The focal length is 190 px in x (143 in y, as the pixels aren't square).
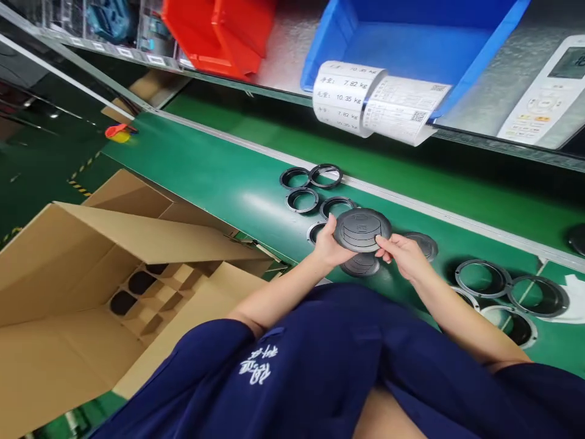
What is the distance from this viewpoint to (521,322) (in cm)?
40.0

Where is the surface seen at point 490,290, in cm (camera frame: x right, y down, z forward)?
(51.2, 24.5, 43.5)

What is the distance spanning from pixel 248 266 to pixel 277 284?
678 millimetres

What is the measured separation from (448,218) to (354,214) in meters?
0.401

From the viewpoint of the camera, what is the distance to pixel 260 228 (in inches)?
29.92

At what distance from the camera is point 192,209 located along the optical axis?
107.0 cm

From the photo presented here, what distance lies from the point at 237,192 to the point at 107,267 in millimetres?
708

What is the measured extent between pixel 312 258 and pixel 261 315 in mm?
151

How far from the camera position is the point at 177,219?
109.8 centimetres

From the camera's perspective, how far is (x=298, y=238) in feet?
2.236

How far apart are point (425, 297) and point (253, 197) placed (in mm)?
700

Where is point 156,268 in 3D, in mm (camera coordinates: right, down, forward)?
(-602, 291, 987)

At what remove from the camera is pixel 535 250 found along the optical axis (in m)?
0.446

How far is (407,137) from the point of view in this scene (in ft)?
0.879

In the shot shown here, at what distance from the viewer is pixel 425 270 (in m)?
0.311

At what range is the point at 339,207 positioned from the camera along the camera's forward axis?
62.7 cm

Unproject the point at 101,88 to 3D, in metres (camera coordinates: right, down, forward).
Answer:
(-0.922, -0.854, 1.095)
